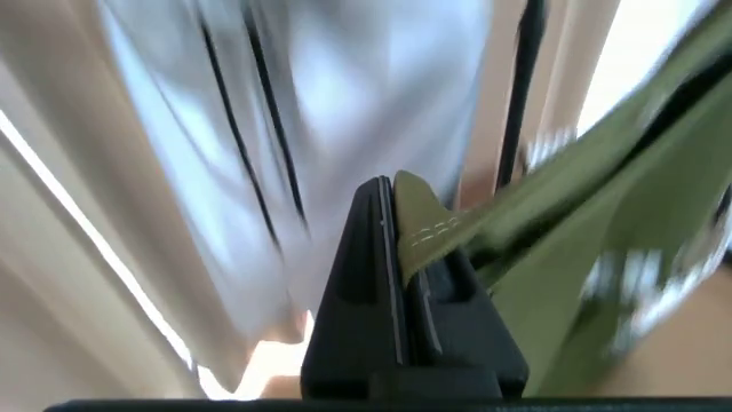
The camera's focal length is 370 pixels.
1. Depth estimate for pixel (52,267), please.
Approximately 45.5 cm.
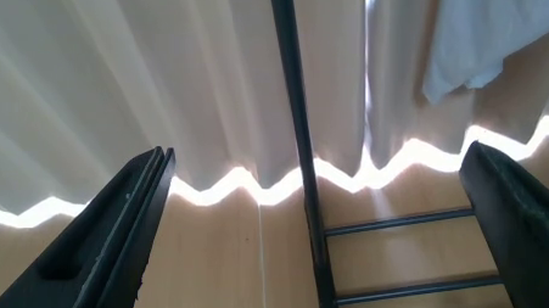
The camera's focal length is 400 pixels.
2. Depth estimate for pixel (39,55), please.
Approximately 64.4 cm.
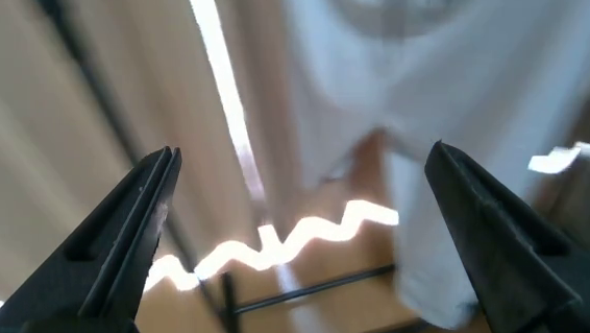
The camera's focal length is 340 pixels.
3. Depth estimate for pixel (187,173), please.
Approximately 70.6 cm.
